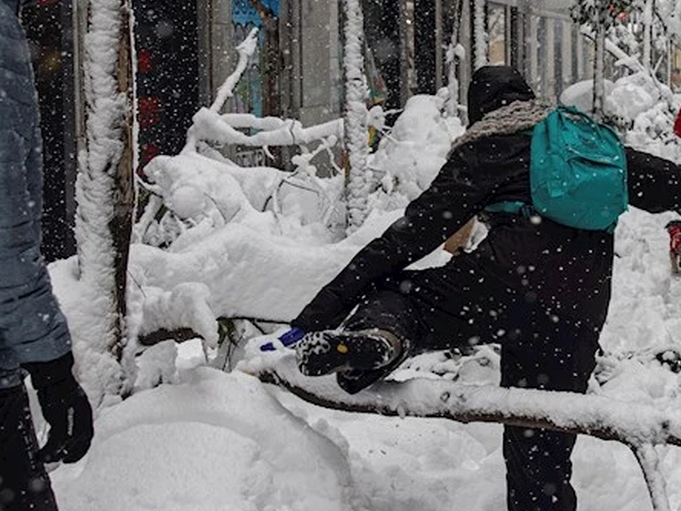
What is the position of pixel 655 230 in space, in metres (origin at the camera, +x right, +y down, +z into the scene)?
(2.92, -0.23, 12.70)

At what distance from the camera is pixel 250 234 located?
5.07 metres

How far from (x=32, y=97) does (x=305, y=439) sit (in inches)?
54.1

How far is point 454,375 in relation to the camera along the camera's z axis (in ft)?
17.0

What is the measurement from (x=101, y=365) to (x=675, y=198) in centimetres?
170

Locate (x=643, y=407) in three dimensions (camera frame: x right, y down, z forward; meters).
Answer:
(0.74, 0.38, 3.36)

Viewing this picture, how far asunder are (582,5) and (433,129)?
327 inches

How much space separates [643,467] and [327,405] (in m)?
0.92

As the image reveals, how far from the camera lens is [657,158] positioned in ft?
13.1

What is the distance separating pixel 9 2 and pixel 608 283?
1.81 metres

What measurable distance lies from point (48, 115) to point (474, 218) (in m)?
7.59

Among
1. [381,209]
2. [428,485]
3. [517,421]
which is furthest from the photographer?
[381,209]

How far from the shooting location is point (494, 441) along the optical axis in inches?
188

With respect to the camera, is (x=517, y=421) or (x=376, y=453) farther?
(x=376, y=453)

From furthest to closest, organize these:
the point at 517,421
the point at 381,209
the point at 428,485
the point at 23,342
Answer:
the point at 381,209 > the point at 428,485 > the point at 517,421 > the point at 23,342

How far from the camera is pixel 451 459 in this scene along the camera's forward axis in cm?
468

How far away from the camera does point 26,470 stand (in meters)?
3.11

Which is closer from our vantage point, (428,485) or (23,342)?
(23,342)

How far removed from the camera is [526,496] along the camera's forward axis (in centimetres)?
384

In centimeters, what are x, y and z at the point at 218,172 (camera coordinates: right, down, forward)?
(-55, -39, 673)

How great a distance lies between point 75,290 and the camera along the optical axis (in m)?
4.15

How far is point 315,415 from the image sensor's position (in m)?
4.41
